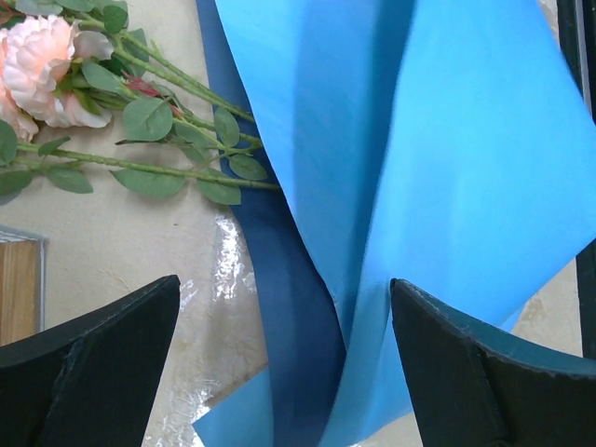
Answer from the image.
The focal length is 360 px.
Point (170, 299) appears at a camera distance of 138 millimeters.
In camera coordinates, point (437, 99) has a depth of 177 millimeters.
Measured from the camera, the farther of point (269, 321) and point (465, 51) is point (269, 321).
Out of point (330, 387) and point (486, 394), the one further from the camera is point (330, 387).
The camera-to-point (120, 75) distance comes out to 283 millimeters.
